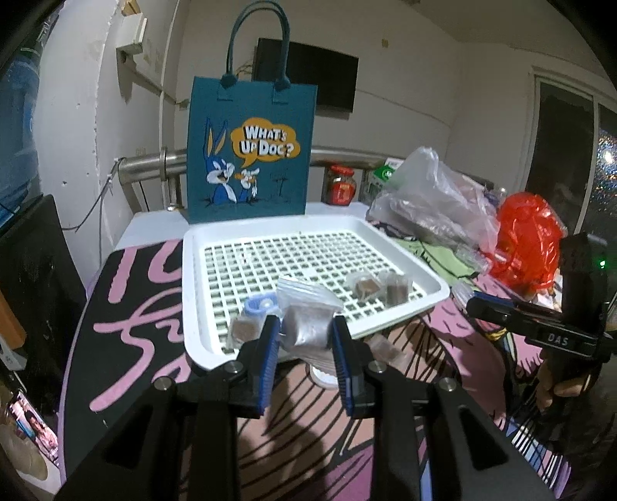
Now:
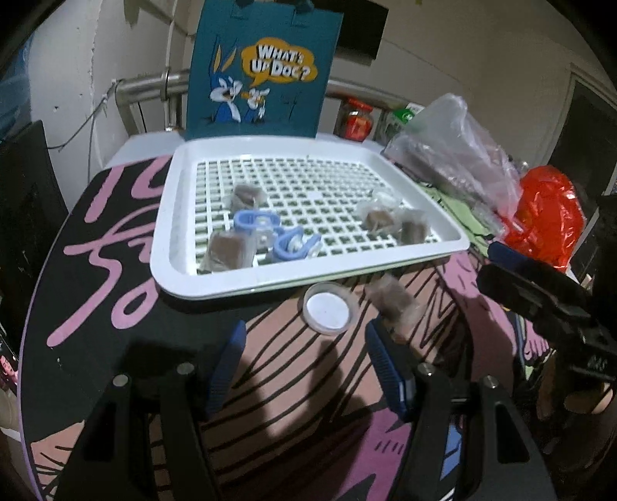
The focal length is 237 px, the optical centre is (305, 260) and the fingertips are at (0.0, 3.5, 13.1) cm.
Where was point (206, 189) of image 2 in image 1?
[217, 274]
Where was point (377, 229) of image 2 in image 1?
[365, 297]
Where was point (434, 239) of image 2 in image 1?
[418, 293]
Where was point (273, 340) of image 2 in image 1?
[288, 399]
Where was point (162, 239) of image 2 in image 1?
[190, 323]
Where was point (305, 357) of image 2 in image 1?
[315, 408]
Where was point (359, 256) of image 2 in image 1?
[352, 324]
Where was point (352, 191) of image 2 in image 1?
[342, 262]
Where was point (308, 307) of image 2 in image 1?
[314, 369]
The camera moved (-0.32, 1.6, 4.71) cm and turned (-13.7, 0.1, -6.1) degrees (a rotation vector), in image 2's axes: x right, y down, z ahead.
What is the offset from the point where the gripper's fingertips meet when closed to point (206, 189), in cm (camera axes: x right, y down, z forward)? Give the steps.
Match in image 1: (217, 274)
Lens distortion: too large to triangulate
Depth ≈ 23.6 cm
Right of the camera ≈ -10.8 cm
Down from the camera ≈ -7.8 cm
Offset = (right, down, depth) − fingertips = (-10.8, -7.8, 23.6) − (0.0, 3.5, 13.1) = (-10.8, -11.3, 10.5) cm
Is that point where the fingertips would close? no
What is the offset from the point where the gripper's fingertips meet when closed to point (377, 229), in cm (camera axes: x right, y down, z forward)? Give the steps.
Match in image 1: (365, 297)
Lens distortion: too large to triangulate
Depth ≈ 22.7 cm
Right of the camera ≈ 7.2 cm
Down from the camera ≈ -3.0 cm
Offset = (right, down, depth) − fingertips = (7.2, -3.0, 22.7) − (0.0, 3.5, 13.1) = (7.2, -6.5, 9.6) cm
Is that point where the fingertips would close? no
